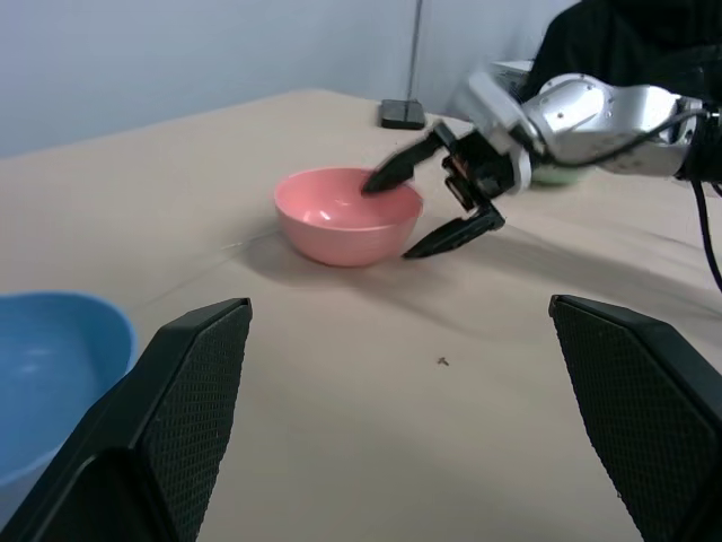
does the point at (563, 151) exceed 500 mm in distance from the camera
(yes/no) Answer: no
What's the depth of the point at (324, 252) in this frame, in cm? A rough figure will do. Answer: 38 cm
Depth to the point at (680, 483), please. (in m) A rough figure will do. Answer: 0.06 m
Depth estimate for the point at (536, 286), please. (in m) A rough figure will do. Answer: 0.39 m
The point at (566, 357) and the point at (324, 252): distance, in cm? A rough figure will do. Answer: 29 cm
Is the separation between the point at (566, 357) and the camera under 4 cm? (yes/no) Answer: no
